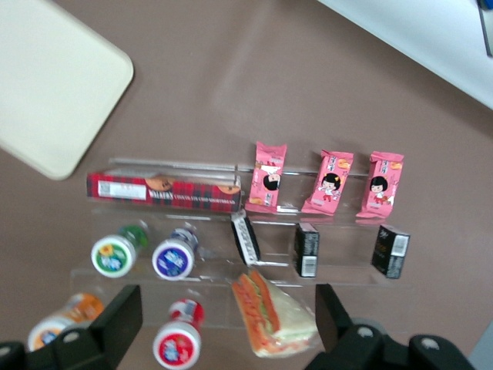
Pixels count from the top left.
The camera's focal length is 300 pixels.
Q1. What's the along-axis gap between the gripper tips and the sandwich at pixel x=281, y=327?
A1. About 173 mm.

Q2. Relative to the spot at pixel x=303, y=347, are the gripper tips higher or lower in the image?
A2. The gripper tips are higher in the image.

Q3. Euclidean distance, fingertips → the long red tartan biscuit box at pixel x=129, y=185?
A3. About 351 mm from the long red tartan biscuit box.

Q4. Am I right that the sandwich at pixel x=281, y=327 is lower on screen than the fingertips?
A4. Yes.

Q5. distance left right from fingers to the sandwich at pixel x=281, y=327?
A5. 46 mm to the right, approximately.

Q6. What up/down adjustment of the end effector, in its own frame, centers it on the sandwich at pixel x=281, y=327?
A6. The up/down offset of the sandwich at pixel x=281, y=327 from the tool axis, in the tool frame, is 136 mm down.

